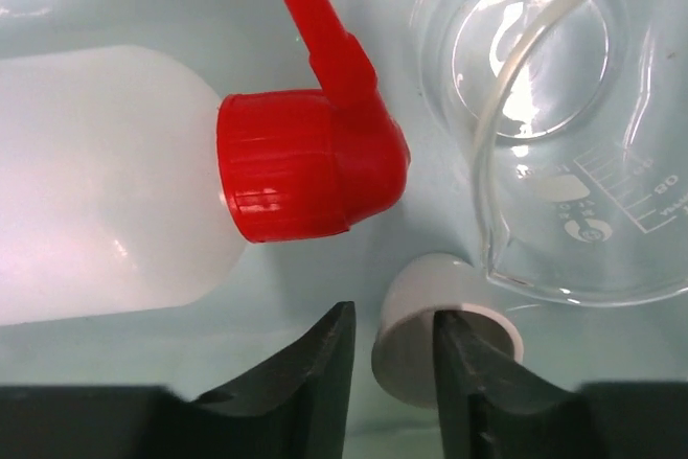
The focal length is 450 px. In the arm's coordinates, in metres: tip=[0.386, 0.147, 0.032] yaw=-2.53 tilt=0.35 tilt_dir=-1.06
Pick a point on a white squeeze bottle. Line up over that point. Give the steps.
White squeeze bottle: pixel (176, 154)
Where the gripper would land: (391, 311)
Gap right in the image ≈ -0.043 m
Gap up in the image ≈ 0.063 m
Image right, in the arm's axes = (cos(yaw), sin(yaw)) = (cos(-2.53), sin(-2.53)) = (-0.819, -0.574)
Image up, in the arm's axes = (-sin(yaw), cos(yaw)) = (0.574, -0.819)
Move = gap right × image right + gap up × image up = -0.043 × (-0.819, -0.574) + 0.063 × (0.574, -0.819) = (0.071, -0.027) m
Target = tip + move = (0.386, 0.147) + (0.071, -0.027) = (0.457, 0.120) m
Distance to move = √(0.071² + (-0.027)²) = 0.076 m
Already lined up (within 0.02 m)? 0.076 ≥ 0.02, so no
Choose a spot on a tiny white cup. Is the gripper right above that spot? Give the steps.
Tiny white cup: pixel (440, 284)
Where the gripper would land: (391, 311)
Gap right in the image ≈ 0.015 m
Gap up in the image ≈ 0.014 m
Image right, in the arm's axes = (cos(yaw), sin(yaw)) = (cos(-2.53), sin(-2.53)) = (-0.819, -0.574)
Image up, in the arm's axes = (-sin(yaw), cos(yaw)) = (0.574, -0.819)
Move = gap right × image right + gap up × image up = 0.015 × (-0.819, -0.574) + 0.014 × (0.574, -0.819) = (-0.004, -0.020) m
Target = tip + move = (0.386, 0.147) + (-0.004, -0.020) = (0.382, 0.127) m
Distance to move = √((-0.004)² + (-0.020)²) = 0.02040 m
Lined up (within 0.02 m)? 0.02040 ≥ 0.02, so no
